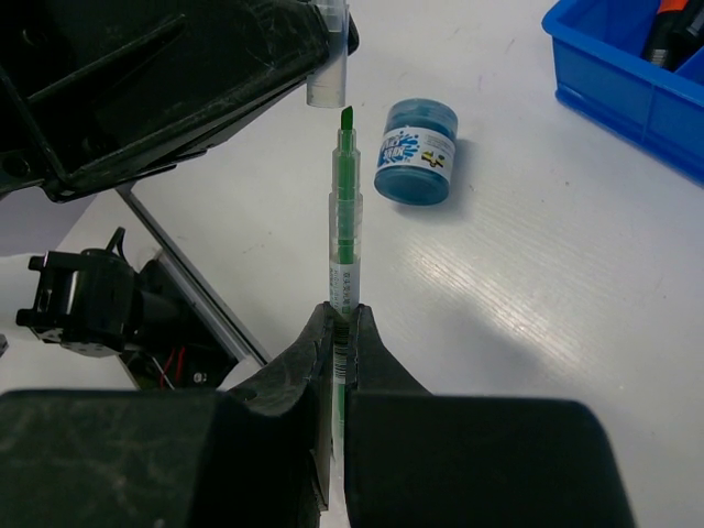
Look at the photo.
> Would you mind estimating how wide the blue-white roll at (x=416, y=151) is?
62 mm
> The blue-white roll at (x=416, y=151): how long?
88 mm
> Which of the cap at (x=327, y=87) and the thin pale pen at (x=345, y=231) is at the greater distance from the camera?
the thin pale pen
> From the cap at (x=327, y=87), how far is the thin pale pen at (x=345, y=231)?
41 mm
